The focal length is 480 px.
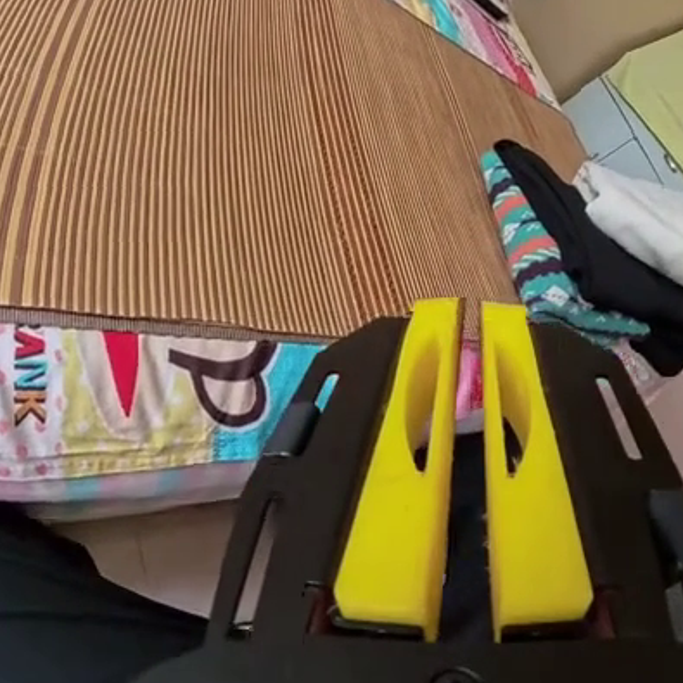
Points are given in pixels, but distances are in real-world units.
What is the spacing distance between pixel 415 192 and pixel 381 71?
0.938 feet

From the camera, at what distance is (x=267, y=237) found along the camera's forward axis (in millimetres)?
532

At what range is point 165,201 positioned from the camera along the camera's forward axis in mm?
470

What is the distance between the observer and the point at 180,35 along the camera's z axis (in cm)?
55.6

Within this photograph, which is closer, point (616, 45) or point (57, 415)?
point (57, 415)

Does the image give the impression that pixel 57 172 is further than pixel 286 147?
No

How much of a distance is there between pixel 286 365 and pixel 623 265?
61.2cm

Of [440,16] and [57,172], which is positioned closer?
[57,172]

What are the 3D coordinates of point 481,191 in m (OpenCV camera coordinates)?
(0.252, -0.280, 0.847)

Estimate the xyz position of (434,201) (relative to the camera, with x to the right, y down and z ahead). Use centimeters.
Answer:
(14.3, -22.3, 74.4)

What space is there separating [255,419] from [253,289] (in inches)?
5.11

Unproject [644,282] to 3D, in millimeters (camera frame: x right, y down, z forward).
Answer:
(525, -102, 733)

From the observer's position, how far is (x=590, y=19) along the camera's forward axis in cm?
189.9

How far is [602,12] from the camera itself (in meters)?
1.85

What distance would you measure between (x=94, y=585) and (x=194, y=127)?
0.46 m

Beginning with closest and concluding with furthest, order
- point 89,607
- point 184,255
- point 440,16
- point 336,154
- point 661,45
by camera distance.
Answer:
point 89,607
point 184,255
point 336,154
point 440,16
point 661,45

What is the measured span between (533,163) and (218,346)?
682 millimetres

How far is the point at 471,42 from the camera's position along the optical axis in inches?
47.51

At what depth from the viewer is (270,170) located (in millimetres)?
574

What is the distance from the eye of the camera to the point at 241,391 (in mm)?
444

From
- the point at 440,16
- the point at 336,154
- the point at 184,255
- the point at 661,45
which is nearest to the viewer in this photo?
the point at 184,255

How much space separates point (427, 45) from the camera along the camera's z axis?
997 mm

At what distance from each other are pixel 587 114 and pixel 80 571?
2831 millimetres
